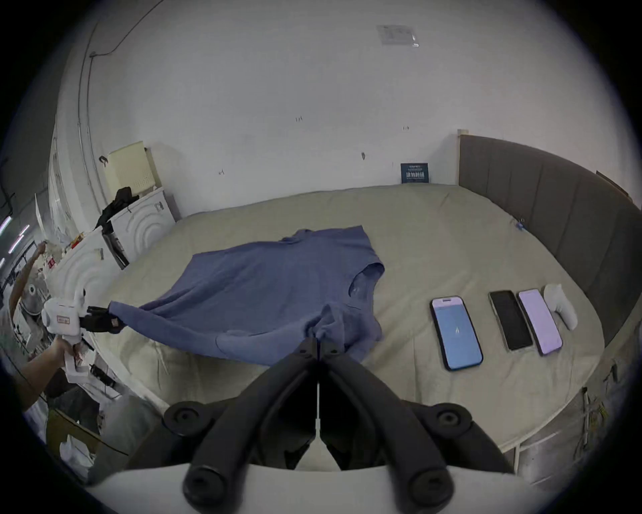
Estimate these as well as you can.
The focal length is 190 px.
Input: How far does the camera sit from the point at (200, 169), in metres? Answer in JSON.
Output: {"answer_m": 1.152}
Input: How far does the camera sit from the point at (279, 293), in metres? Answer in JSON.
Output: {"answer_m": 0.378}
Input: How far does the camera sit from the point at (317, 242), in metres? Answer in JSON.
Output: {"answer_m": 0.520}
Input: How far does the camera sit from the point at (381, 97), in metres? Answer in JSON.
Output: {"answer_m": 0.772}
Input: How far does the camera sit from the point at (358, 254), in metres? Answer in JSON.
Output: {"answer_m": 0.459}
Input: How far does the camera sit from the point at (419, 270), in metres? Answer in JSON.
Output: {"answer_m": 0.399}
